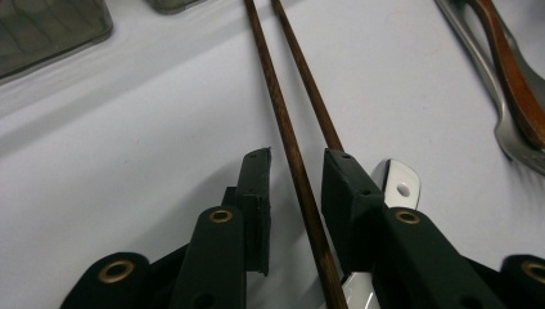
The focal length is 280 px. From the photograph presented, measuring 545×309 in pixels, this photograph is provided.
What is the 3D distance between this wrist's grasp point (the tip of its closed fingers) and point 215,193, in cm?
3.4

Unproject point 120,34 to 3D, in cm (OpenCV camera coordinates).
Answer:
(-7.8, -6.1, 14.1)

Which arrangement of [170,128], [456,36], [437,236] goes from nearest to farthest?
[437,236] → [170,128] → [456,36]

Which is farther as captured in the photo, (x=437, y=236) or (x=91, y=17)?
(x=91, y=17)

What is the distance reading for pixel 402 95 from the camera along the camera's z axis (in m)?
0.157

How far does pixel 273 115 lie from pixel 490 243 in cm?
11.7

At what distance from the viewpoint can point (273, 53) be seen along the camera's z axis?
153 millimetres

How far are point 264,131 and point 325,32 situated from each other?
81mm

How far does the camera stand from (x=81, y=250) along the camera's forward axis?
3.88 inches

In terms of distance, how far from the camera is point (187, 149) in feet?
0.398

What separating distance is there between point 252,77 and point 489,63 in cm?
14.7

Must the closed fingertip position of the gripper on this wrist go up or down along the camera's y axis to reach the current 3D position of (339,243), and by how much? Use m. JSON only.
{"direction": "down", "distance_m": 0.018}

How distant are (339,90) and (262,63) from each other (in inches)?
1.72

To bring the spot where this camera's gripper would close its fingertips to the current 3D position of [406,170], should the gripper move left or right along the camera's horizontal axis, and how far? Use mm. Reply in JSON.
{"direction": "right", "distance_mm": 55}

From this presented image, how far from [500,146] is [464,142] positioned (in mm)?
21

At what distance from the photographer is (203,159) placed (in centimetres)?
12.1

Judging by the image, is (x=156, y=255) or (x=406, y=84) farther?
(x=406, y=84)

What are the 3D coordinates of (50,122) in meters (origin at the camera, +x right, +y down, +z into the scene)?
(-0.093, -0.013, 0.116)

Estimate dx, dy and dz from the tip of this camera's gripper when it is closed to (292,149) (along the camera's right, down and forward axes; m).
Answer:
(-0.001, -0.009, 0.007)

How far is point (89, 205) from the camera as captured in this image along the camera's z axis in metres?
0.105

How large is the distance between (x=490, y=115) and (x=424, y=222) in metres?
0.137

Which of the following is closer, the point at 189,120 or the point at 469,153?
the point at 189,120

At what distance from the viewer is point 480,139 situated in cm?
15.3

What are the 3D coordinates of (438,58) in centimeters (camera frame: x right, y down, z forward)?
(10.6, -6.1, 17.6)

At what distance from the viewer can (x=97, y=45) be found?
0.445 feet

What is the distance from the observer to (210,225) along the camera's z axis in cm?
6.4

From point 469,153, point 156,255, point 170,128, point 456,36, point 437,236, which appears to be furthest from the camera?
point 456,36
